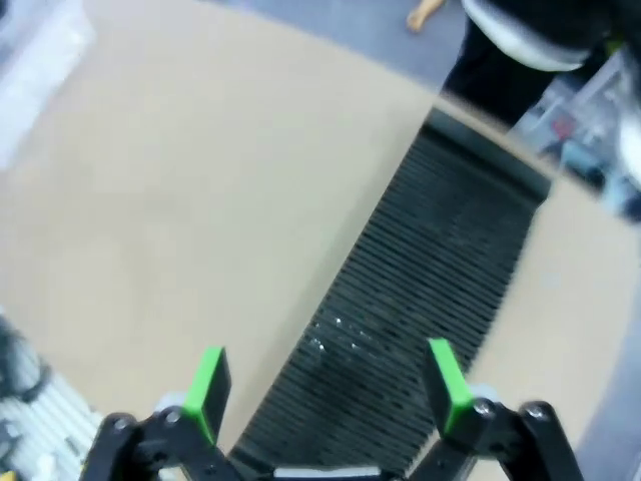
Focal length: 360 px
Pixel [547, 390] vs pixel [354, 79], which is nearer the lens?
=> Pixel [547, 390]
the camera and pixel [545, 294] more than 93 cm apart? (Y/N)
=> N
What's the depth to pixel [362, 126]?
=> 44.1 cm
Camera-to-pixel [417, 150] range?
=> 40.7 cm
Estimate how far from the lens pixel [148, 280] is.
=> 40.8 cm
